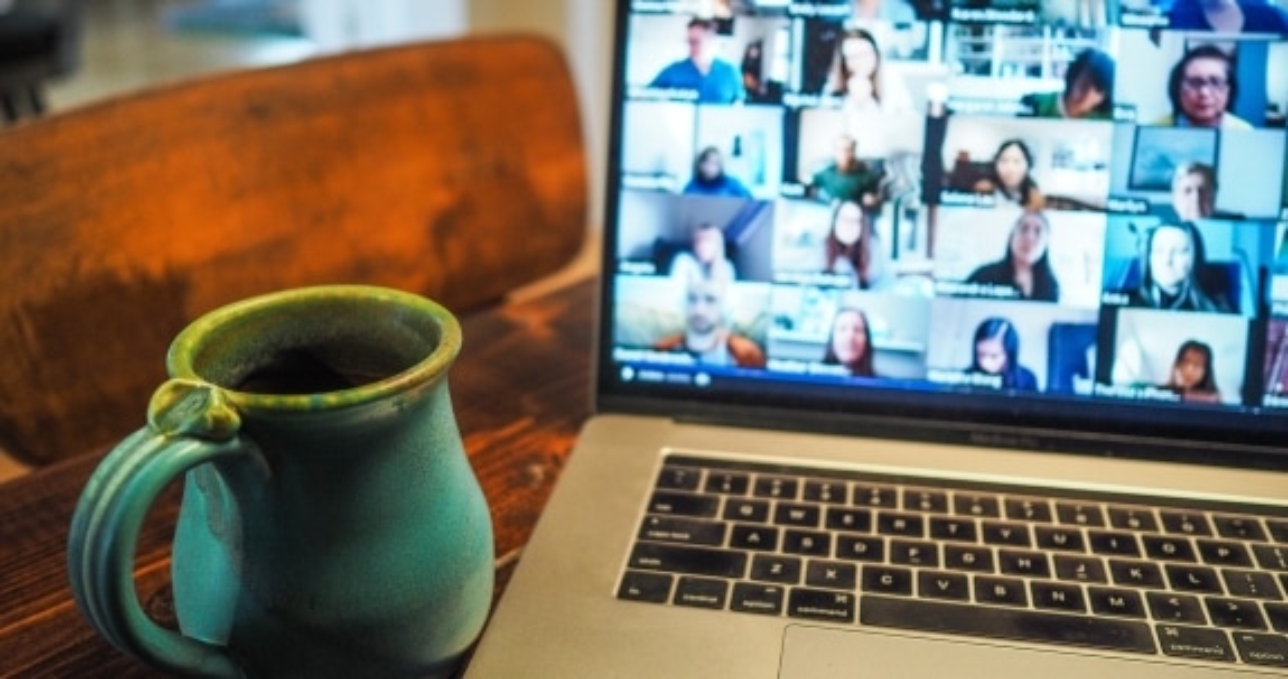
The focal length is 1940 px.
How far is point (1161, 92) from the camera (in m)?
0.691
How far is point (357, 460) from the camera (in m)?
0.551
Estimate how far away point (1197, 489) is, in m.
0.684
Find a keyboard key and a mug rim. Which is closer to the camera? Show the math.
Keyboard key: at (1006, 624), depth ≈ 61.2 cm
Mug rim: at (319, 400), depth ≈ 53.3 cm
Compare the depths: 53.3 < 61.2
Answer: mug rim
